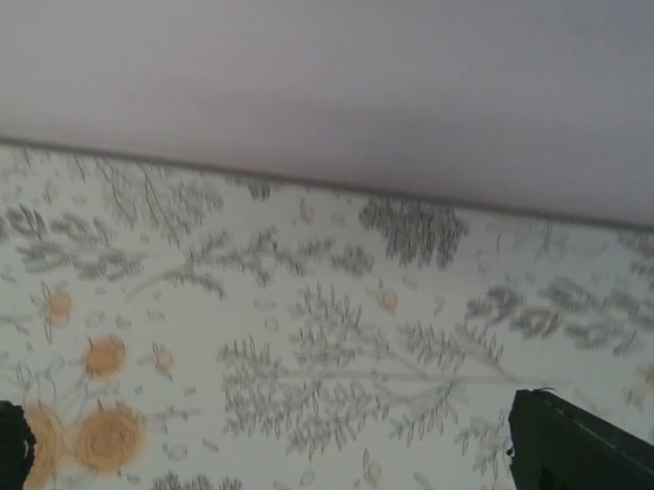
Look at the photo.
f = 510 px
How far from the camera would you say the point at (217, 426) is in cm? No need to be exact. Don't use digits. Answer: Twenty-three centimetres
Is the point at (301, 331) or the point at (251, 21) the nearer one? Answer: The point at (251, 21)
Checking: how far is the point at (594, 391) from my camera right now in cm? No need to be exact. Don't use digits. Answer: Twenty-six centimetres
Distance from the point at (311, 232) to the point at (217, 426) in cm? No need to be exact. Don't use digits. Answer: Eleven centimetres
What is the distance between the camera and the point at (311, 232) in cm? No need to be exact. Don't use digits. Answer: Twenty-eight centimetres
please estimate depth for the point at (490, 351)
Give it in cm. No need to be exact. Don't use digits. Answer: Twenty-six centimetres
